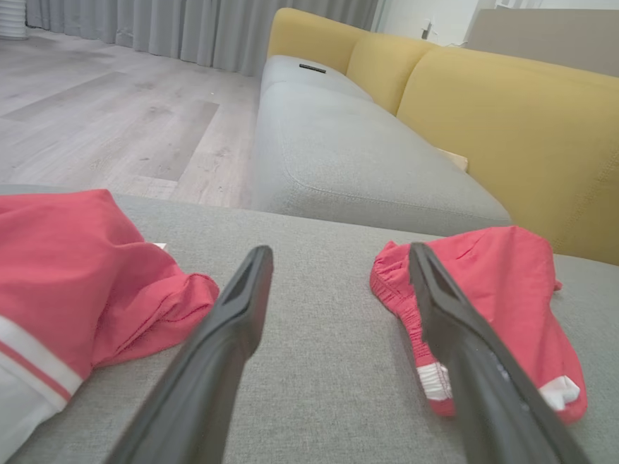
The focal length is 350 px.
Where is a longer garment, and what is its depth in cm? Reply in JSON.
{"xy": [35, 293], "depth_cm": 15.6}
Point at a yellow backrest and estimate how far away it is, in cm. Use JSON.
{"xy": [587, 145], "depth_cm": 69.5}
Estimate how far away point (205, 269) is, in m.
0.297
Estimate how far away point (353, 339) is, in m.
0.267
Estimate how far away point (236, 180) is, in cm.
130.5
